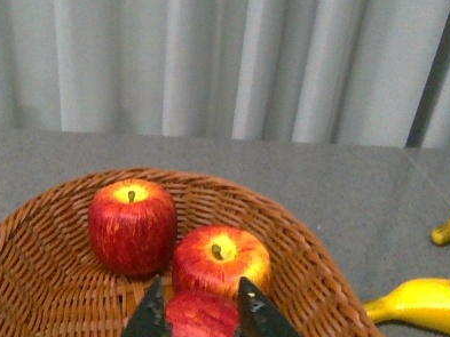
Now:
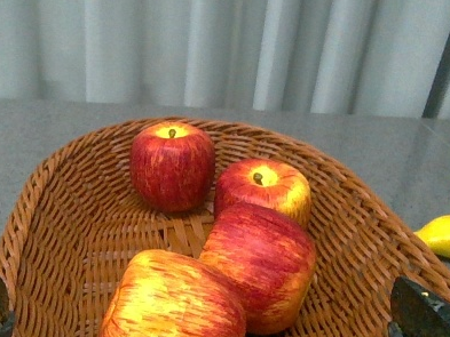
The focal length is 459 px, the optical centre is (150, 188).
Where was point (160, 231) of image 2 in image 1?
[119, 297]
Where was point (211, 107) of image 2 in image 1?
[189, 137]
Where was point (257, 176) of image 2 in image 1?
[215, 248]
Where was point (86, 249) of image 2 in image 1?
[40, 320]
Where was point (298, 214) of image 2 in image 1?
hidden
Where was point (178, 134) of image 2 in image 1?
[137, 196]
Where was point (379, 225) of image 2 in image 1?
[338, 309]
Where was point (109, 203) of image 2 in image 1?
[69, 263]
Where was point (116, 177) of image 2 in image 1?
[77, 234]
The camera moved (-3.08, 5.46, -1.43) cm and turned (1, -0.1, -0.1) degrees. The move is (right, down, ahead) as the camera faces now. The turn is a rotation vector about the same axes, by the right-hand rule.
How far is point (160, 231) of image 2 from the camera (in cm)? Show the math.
Same point in image 1: (119, 297)
Lens distortion: small
Corrected for the turn = (119, 297) rotated by (-1, 0.1, 0.1) degrees = (119, 305)
Disparity in y = 305 - 231 = 74 px
Pixels from centre = 305 - 188 = 117 px
Depth = (focal length * move down - pixels from centre * move ahead) / disparity = (459 * 5.46 - 117 * (-1.43)) / 74 = (2506.14 - (-167.31)) / 74 = 2673.45 / 74 = 36.1 cm
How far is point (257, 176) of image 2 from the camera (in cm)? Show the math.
Same point in image 1: (215, 248)
Lens distortion: small
Corrected for the turn = (215, 248) rotated by (-1, 0.1, 0.1) degrees = (216, 256)
Disparity in y = 256 - 176 = 80 px
Pixels from centre = 256 - 188 = 68 px
Depth = (focal length * move down - pixels from centre * move ahead) / disparity = (459 * 5.46 - 68 * (-1.43)) / 80 = (2506.14 - (-97.24)) / 80 = 2603.38 / 80 = 32.5 cm
